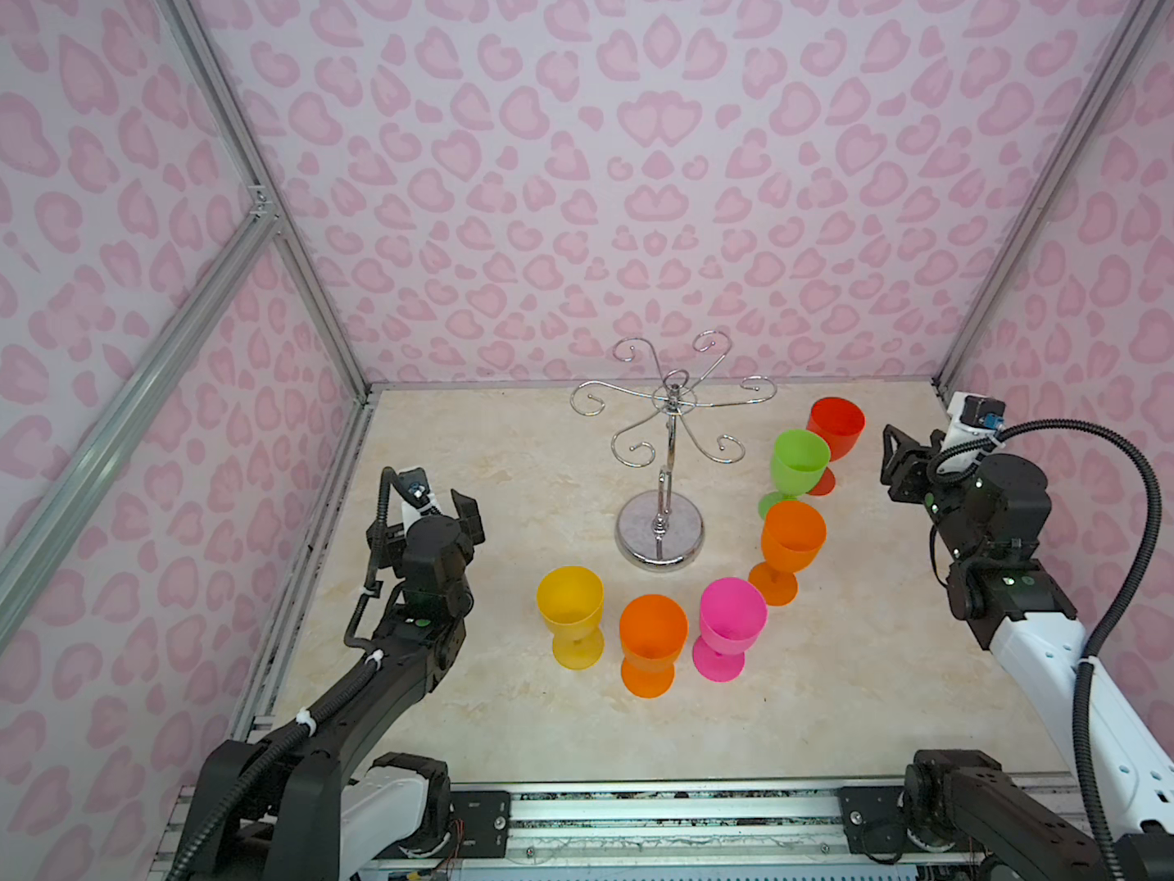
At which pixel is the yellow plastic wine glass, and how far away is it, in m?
(572, 606), 0.832 m
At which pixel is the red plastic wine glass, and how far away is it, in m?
(840, 420), 0.957 m
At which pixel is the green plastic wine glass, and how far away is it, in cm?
(801, 458), 96.8 cm
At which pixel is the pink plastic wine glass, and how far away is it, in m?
(733, 615), 0.784 m
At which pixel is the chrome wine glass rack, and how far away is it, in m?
(662, 529), 0.997 m
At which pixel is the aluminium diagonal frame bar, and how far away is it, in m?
(259, 224), 0.899 m
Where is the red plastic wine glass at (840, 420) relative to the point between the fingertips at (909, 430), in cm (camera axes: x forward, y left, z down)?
17.9, 2.3, -1.7
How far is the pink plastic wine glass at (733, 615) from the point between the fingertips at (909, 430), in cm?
32.4
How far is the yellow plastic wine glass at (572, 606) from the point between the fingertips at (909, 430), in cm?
49.7
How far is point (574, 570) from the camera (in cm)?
78.5
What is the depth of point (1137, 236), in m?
0.814
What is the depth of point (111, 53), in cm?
68.0
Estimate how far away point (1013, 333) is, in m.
1.070
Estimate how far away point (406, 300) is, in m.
1.110
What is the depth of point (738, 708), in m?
0.841
